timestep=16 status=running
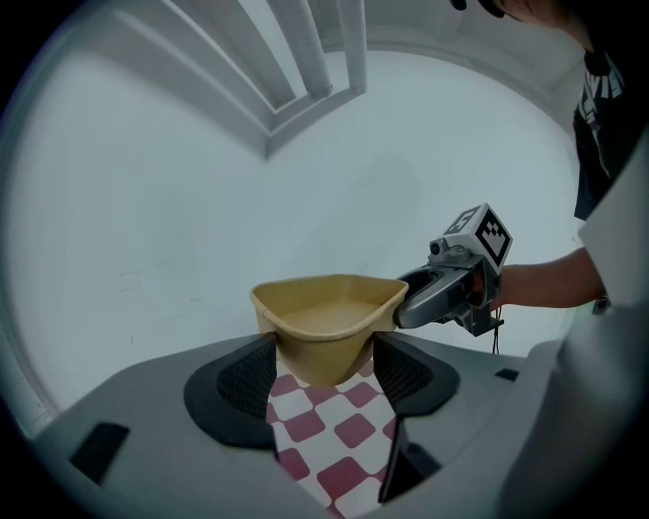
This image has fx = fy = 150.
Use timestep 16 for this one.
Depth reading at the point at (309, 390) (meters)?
about 0.350 m
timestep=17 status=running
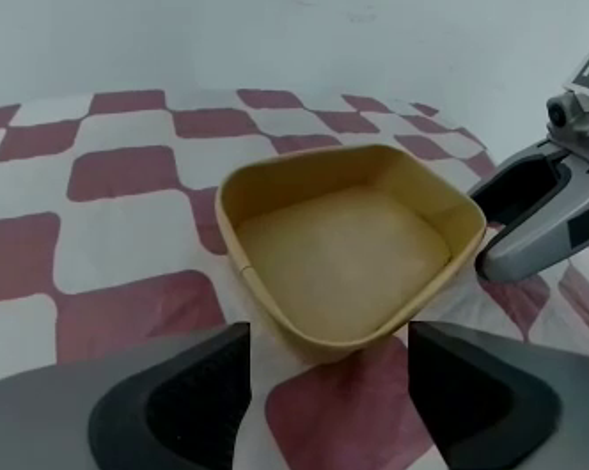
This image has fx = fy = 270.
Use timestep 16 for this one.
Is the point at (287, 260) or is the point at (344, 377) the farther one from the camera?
the point at (287, 260)
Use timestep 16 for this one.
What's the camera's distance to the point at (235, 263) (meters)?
about 0.630 m
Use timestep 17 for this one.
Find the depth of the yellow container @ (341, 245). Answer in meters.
about 0.180 m
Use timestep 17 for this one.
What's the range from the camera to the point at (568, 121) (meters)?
about 0.118 m
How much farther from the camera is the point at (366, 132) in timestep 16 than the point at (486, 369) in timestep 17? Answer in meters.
0.581 m
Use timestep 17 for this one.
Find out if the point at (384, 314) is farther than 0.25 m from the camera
no
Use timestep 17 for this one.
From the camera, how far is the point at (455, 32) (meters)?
about 0.394 m
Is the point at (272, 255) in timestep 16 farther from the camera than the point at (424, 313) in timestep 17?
yes
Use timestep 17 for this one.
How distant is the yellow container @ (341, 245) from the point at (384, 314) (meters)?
about 0.054 m
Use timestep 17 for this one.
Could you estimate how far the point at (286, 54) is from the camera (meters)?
about 0.553 m
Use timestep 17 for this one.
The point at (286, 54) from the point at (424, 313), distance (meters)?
about 0.633 m
